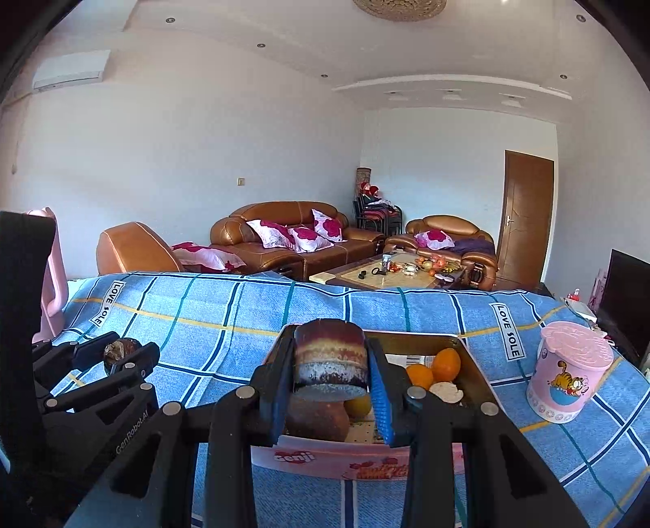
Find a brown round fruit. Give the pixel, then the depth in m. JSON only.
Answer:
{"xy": [317, 418], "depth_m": 0.150}

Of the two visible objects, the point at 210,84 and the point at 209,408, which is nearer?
the point at 209,408

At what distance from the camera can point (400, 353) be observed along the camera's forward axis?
10.78 inches

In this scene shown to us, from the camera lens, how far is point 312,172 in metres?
3.38

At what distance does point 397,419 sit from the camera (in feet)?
0.22

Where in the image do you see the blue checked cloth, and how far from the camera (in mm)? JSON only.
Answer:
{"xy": [227, 317], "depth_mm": 311}

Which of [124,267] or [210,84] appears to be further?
[210,84]

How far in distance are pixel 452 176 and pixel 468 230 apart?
1.01 metres

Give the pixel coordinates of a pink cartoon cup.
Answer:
(569,381)

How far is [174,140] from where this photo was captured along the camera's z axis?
177.0 centimetres

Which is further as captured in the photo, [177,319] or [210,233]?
[210,233]

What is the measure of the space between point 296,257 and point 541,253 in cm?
384.6

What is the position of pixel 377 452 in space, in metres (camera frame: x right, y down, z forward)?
(0.031, 0.108, 0.127)

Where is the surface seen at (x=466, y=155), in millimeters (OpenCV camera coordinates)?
(2282, -2044, 3292)

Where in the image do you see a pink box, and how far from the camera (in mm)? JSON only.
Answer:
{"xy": [358, 460], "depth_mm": 130}

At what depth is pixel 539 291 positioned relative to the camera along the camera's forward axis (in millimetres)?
2902

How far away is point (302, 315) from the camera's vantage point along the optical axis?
1.037 feet

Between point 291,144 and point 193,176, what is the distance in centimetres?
145.4

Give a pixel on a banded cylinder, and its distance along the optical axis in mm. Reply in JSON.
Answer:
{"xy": [330, 358], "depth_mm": 97}

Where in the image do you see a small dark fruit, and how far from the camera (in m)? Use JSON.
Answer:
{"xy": [119, 352], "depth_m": 0.124}

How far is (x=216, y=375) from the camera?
23.9cm

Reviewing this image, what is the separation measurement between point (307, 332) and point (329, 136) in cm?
407.4

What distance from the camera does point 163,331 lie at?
0.939 feet
